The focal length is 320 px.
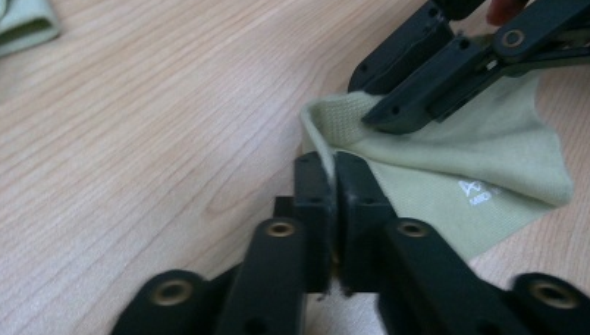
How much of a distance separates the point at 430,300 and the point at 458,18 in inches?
4.10

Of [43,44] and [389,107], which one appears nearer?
[389,107]

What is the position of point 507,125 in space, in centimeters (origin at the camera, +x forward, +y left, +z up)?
(12.2, -8.3, 1.6)

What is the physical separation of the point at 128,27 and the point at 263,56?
0.199ft

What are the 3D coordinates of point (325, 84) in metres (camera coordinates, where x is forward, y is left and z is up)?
(0.138, -0.013, 0.036)

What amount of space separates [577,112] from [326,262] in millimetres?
155

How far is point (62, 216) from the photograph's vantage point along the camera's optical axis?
0.329 feet

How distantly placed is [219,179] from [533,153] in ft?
0.362

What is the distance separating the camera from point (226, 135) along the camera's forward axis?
0.396 feet

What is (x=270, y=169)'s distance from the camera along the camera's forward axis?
116 mm

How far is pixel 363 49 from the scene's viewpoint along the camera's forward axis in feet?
0.497

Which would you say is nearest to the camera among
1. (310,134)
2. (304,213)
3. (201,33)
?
(304,213)

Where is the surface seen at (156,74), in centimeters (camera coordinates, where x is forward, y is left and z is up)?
(13.0, 5.7, 3.8)

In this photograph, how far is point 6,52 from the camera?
0.412 ft

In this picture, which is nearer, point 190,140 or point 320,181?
point 320,181

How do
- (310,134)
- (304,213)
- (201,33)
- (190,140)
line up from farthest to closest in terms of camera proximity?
(201,33)
(190,140)
(310,134)
(304,213)

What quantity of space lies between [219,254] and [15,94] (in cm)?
9.8

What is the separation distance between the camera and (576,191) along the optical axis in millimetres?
127

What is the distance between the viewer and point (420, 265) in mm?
58

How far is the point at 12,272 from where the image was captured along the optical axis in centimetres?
9.2

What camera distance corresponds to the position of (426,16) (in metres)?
0.099

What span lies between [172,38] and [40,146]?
6.7 centimetres

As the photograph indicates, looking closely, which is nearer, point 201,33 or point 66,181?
point 66,181
